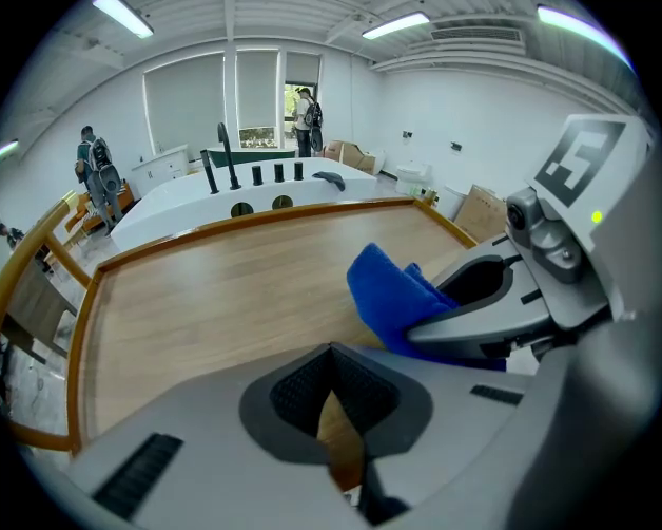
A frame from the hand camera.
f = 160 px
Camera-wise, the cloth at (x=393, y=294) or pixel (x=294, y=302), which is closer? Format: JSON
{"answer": "cloth at (x=393, y=294)"}
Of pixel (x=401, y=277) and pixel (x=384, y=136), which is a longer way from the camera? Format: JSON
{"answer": "pixel (x=384, y=136)"}
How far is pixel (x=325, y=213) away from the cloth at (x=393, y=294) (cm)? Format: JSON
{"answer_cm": 18.6}
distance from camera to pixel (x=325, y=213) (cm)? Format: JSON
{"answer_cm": 25.3}
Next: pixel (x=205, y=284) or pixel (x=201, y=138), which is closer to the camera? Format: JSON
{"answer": "pixel (x=205, y=284)"}
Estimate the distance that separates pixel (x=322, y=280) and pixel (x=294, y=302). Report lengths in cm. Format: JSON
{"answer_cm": 3.8}
